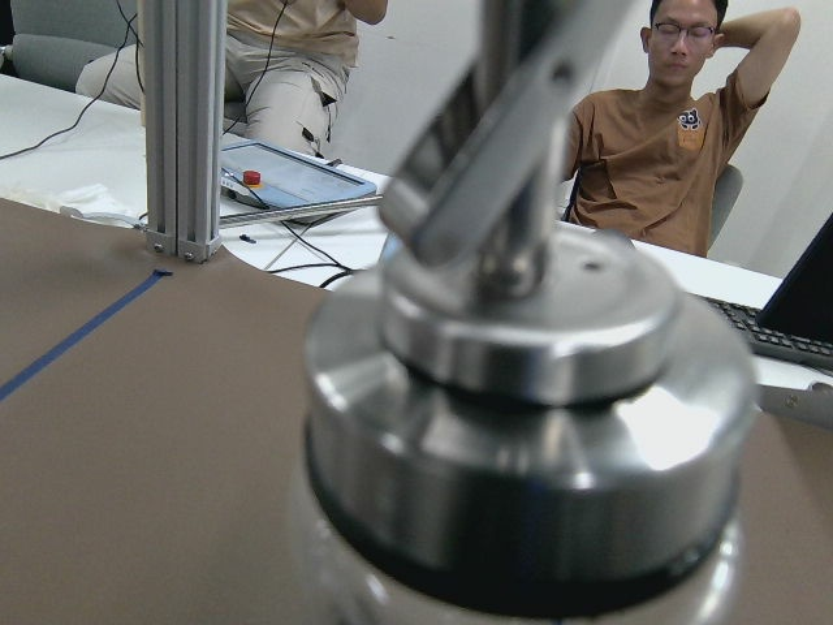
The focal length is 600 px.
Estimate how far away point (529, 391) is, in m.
0.183
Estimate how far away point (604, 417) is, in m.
0.195
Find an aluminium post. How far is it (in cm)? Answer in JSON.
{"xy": [182, 129], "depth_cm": 53.9}
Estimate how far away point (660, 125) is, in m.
1.553
